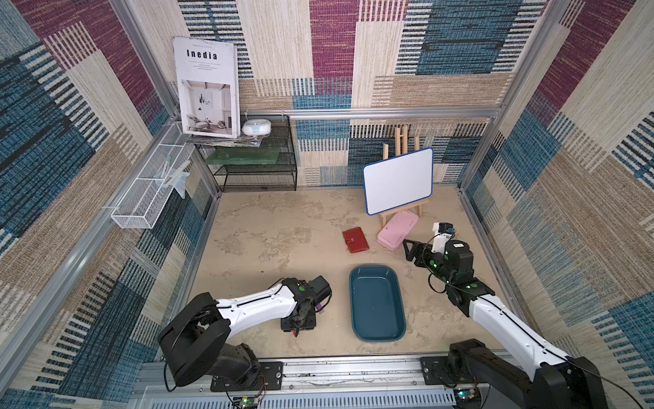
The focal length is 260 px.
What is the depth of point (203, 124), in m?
0.830
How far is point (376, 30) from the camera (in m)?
0.763
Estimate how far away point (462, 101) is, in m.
0.951
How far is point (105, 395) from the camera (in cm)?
64.7
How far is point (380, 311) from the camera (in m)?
0.858
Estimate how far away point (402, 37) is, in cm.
78.3
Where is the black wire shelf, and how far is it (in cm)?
(280, 177), 121.6 cm
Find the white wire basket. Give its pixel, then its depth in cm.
(141, 206), 71.8 cm
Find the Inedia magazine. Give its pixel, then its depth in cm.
(210, 105), 81.0 cm
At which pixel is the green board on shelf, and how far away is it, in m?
(219, 155), 1.018 m
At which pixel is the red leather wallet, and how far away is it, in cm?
(357, 241), 103.1 cm
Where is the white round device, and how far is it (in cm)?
(251, 127), 87.9 cm
